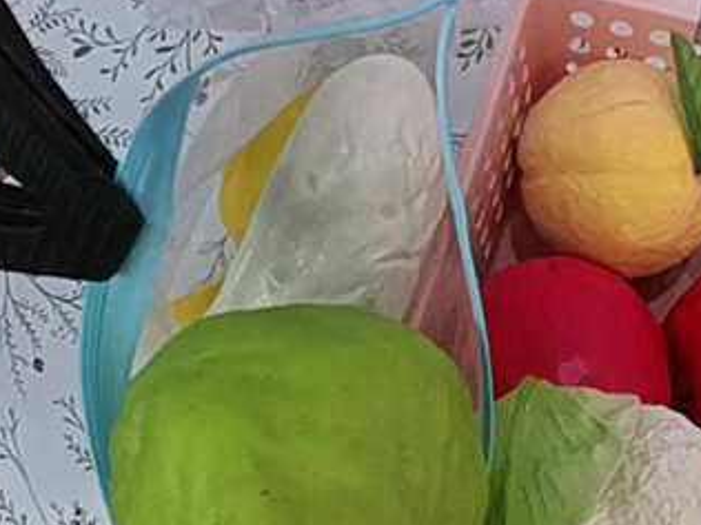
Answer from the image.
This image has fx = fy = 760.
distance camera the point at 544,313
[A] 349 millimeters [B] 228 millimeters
B
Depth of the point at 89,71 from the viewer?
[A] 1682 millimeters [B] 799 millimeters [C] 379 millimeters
C
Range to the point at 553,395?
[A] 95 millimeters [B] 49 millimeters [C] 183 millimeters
C
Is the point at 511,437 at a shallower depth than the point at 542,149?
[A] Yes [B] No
A
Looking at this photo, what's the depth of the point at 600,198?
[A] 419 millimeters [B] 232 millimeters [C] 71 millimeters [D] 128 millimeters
B
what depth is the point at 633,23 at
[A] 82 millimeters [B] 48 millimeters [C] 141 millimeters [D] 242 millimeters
D
